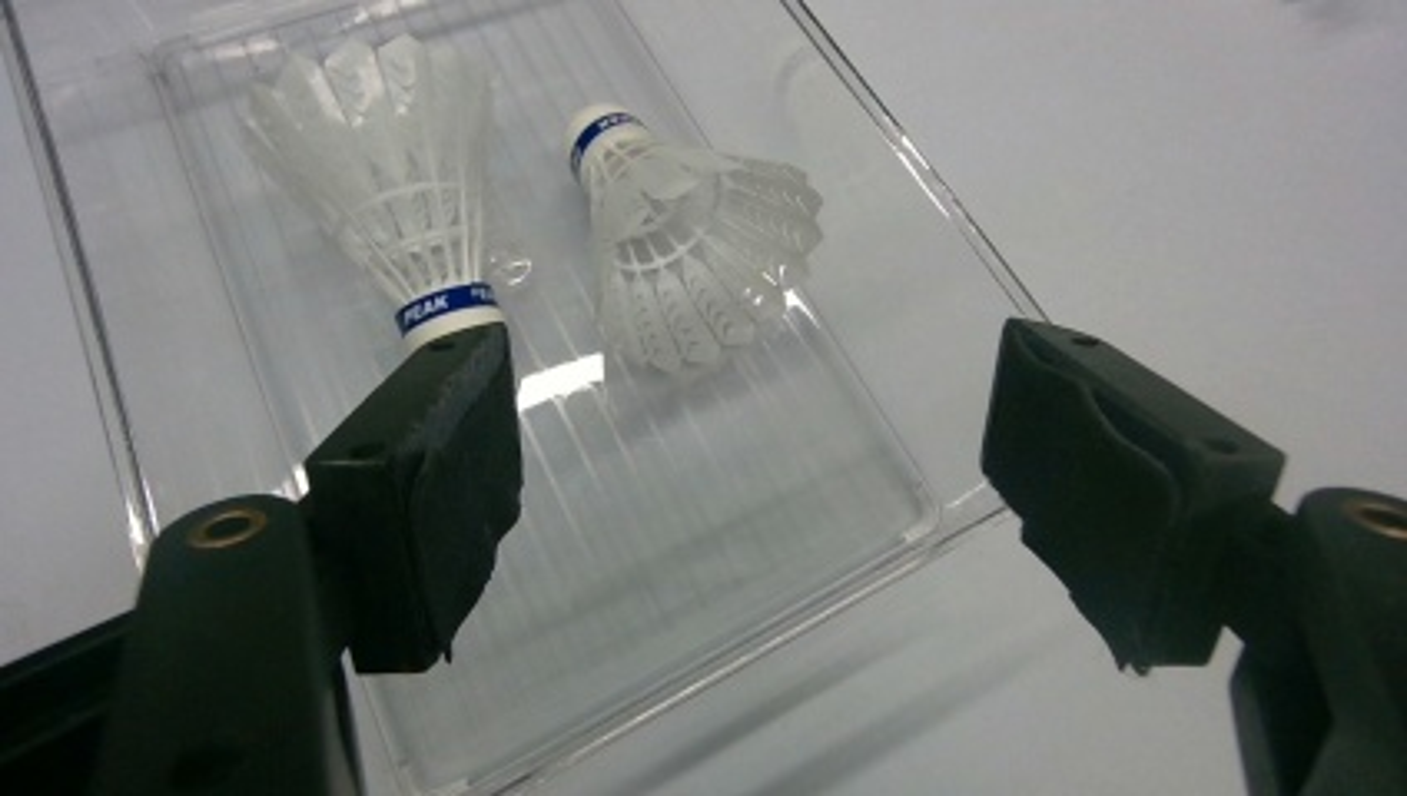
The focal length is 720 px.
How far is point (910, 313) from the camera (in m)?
0.226
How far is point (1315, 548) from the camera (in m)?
0.065
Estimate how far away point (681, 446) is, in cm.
20.2
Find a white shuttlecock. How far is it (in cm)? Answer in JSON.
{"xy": [705, 233], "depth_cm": 21.4}
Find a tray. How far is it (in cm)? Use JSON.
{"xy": [744, 489], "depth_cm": 19.9}
